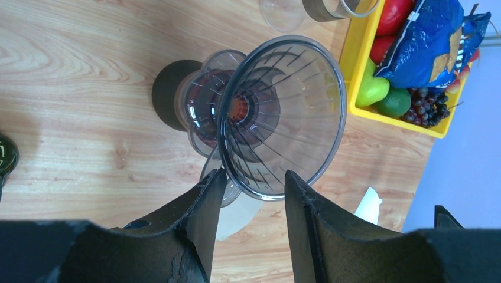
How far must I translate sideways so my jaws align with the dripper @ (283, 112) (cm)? It comes to 2.3cm right.
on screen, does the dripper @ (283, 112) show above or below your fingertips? In the photo, the dripper @ (283, 112) is above the fingertips.
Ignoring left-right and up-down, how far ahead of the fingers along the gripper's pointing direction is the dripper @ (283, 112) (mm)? Around 62mm to go.
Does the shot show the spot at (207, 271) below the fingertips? Yes.
